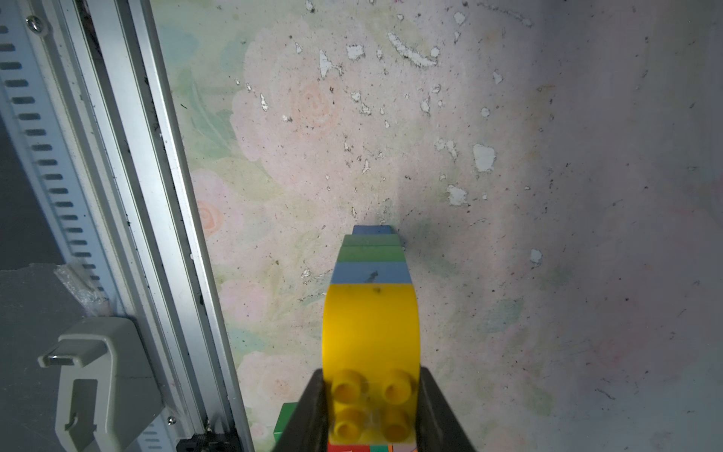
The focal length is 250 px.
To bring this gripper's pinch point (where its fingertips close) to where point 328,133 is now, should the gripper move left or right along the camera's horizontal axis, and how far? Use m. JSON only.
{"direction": "left", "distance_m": 0.028}

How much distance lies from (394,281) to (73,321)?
340 mm

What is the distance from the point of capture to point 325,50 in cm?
18.3

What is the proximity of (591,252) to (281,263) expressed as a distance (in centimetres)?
28.1

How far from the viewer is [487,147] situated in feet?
0.667

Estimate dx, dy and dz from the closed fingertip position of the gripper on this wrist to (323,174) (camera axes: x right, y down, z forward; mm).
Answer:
(-34, -96, 114)

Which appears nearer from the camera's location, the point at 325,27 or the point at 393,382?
the point at 393,382

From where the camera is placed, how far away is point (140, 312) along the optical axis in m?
0.248

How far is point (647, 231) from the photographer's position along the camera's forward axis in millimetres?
224

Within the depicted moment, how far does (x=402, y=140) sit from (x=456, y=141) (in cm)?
4.3

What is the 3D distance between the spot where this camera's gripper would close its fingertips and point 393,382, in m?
0.019

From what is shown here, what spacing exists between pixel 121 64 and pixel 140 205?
99 millimetres

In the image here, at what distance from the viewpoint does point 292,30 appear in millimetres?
180

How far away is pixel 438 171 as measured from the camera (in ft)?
0.685

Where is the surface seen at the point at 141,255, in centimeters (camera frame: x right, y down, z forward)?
(-20.3, 1.8, 23.1)

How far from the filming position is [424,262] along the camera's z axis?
23.2 centimetres

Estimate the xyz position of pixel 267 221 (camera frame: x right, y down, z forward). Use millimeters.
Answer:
(-84, -10, 221)

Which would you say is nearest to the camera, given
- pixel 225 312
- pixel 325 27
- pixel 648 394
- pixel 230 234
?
pixel 325 27

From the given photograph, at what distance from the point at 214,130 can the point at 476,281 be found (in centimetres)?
25.4

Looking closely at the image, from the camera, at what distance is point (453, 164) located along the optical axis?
20.7 centimetres

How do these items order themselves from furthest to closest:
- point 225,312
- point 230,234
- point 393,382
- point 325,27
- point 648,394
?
point 648,394 > point 225,312 > point 230,234 > point 325,27 > point 393,382

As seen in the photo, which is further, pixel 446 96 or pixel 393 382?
pixel 446 96

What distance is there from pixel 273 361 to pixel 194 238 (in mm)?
138

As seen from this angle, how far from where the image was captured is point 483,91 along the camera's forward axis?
7.54 inches

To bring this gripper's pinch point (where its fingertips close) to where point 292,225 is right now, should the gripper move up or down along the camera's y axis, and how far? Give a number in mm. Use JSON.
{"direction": "up", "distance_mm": 58}

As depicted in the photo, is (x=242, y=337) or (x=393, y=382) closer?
(x=393, y=382)

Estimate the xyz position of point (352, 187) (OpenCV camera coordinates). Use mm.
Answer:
(-10, -36, 213)
